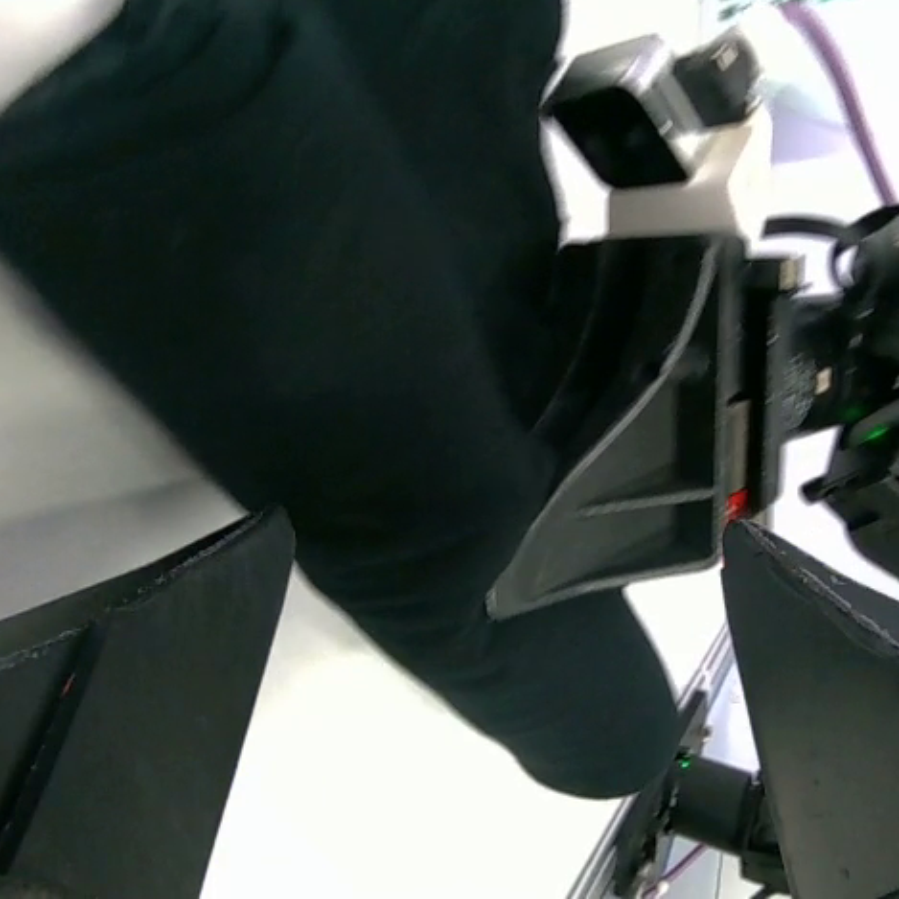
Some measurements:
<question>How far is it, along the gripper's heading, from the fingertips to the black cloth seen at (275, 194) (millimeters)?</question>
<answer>36</answer>
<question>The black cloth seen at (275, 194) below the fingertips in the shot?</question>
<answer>no</answer>
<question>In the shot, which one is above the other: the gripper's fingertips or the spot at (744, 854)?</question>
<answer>the gripper's fingertips</answer>
